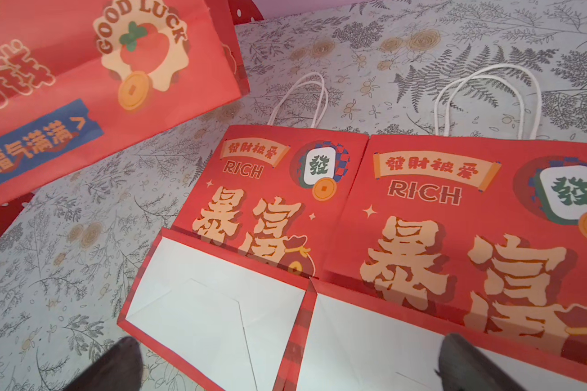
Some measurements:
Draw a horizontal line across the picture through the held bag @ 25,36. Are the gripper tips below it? Yes
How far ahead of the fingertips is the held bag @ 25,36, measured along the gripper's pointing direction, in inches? About 5.0 inches
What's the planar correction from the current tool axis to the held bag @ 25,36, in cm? Left: 15.4 centimetres and up: 8.1 centimetres
